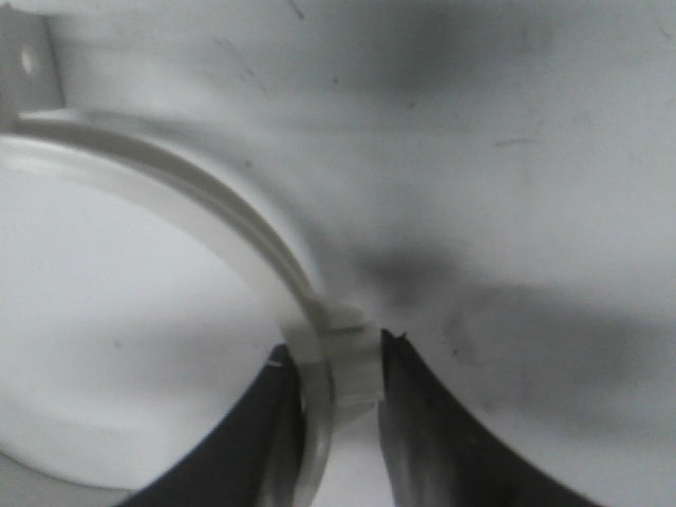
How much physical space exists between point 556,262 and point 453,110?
48 millimetres

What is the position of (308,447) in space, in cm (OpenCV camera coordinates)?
(-0.5, 3.7, 9.4)

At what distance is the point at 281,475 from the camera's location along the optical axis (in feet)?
0.221

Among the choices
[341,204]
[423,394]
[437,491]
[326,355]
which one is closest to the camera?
[437,491]

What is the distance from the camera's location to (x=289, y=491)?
0.218 feet

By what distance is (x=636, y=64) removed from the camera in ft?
0.402

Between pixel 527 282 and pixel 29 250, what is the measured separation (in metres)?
0.129

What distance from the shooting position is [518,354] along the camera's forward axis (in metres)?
0.143

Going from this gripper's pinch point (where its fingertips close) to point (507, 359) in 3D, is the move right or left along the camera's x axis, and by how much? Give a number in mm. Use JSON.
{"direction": "right", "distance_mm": 44}

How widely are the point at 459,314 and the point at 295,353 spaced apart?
0.174 ft

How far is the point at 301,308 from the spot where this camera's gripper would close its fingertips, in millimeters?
21

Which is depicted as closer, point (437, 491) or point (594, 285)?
point (437, 491)

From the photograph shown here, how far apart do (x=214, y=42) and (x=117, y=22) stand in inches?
0.86

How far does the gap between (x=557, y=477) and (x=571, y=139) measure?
0.320 ft

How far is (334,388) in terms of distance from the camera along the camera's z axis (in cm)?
11.2

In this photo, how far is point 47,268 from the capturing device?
13.5 centimetres

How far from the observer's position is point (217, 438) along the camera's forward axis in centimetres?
7.8

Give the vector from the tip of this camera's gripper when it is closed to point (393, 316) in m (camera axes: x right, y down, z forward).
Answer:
(0.013, -0.012, 0.023)

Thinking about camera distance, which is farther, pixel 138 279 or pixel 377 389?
pixel 138 279

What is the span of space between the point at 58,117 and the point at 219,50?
0.134ft

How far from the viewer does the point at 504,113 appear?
12.5cm

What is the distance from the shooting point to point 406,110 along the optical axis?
12.5 cm

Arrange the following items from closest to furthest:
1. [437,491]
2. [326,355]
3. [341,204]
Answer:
1. [437,491]
2. [326,355]
3. [341,204]

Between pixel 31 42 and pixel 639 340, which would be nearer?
pixel 31 42

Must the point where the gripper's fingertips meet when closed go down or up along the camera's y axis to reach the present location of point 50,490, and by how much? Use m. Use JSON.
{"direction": "down", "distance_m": 0.035}

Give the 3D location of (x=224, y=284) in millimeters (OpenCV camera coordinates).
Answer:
(-29, 11, 136)

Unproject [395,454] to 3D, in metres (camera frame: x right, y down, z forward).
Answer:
(0.009, 0.033, 0.080)
